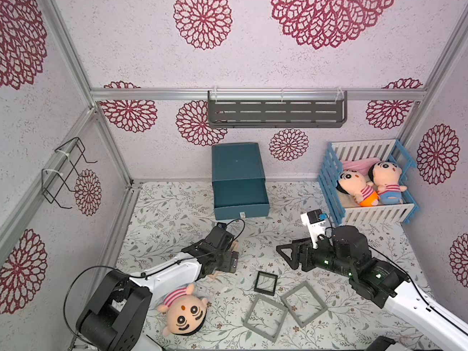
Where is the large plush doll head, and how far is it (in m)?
(186, 316), 0.767 m
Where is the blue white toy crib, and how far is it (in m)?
(361, 181), 1.038 m
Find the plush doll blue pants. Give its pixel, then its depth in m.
(386, 174), 1.045 m
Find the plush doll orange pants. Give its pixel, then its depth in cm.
(352, 183), 104.9 cm
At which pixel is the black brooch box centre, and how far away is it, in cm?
(265, 283), 93.0 cm
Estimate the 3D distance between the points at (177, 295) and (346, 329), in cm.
53.7
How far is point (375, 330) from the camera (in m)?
0.830
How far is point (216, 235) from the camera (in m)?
0.720
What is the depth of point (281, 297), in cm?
88.6
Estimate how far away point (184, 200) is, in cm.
117.0
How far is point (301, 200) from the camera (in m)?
1.173
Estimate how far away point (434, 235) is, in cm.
95.8
